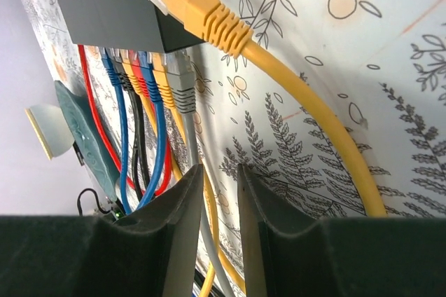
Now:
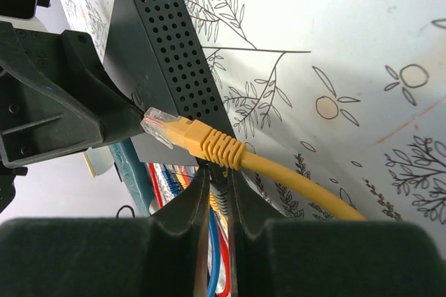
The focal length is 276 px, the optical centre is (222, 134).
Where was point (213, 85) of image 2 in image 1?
hidden
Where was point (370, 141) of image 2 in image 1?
[394, 32]
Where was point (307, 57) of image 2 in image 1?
out of view
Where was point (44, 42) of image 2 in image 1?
out of view
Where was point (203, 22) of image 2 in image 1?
out of view
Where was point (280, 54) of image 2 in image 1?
out of view
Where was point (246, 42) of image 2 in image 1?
out of view
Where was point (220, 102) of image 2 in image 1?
hidden
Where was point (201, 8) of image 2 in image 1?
out of view
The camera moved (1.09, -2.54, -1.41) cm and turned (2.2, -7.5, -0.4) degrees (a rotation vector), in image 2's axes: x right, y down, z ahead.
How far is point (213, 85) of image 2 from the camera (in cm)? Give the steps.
Same point in image 1: hidden, so can't triangulate
Estimated depth: about 14.2 cm
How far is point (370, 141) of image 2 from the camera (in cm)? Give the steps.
Same point in image 1: (394, 32)
Lens distortion: small
Corrected for the turn = (394, 32) rotated by (-2.2, 7.5, 0.4) degrees = (447, 36)
Disparity in y = 36 - 141 = -105 px
Pixels from centre = 36 - 134 = -98 px
Depth = (focal length * move down - pixels from centre * move ahead) / disparity = (276 * (-2.54) - (-98) * (-1.41)) / (-105) = (-701.04 - 138.18) / (-105) = -839.22 / (-105) = 8.0 cm
